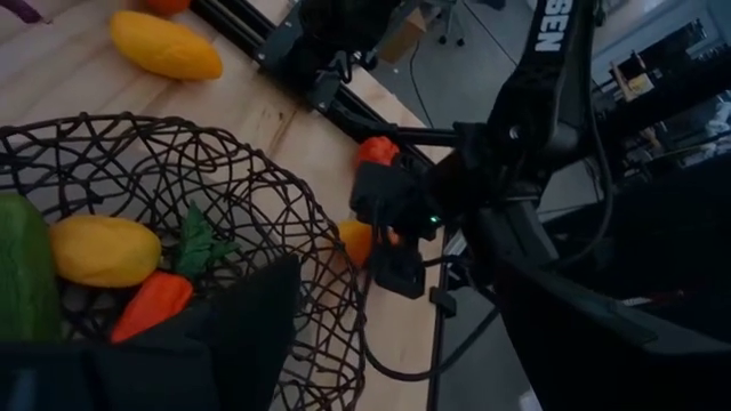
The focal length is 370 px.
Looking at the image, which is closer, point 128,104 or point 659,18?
point 128,104

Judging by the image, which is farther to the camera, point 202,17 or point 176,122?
point 202,17

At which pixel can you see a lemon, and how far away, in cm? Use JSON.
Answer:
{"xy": [103, 250], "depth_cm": 26.8}

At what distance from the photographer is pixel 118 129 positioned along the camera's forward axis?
14.65 inches

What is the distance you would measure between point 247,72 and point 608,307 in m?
0.539

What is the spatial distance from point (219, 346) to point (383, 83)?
2.562m

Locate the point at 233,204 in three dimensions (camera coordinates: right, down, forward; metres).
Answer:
(-0.135, -0.004, 0.372)

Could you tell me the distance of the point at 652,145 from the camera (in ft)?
13.587

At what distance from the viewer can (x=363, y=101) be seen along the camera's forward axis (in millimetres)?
669

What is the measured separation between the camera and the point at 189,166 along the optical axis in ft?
1.117

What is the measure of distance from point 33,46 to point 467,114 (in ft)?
10.251

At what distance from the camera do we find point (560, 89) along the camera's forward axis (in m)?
0.281

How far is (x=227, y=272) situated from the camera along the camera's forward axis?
385 millimetres

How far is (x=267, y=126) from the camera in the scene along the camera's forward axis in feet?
1.653

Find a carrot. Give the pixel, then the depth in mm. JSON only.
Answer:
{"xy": [155, 303], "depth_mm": 287}

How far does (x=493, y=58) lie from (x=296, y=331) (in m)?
4.441

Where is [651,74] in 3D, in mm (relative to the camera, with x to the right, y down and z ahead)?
(3752, -1774, 4835)

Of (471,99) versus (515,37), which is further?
(515,37)

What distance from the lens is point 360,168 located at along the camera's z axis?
391mm
